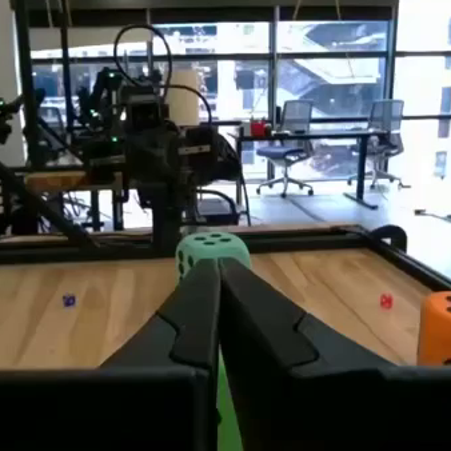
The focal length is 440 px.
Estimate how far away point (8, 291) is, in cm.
65.0
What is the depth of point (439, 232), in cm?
364.9
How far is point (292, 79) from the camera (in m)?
4.665
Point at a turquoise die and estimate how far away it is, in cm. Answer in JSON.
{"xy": [204, 244], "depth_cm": 58.5}
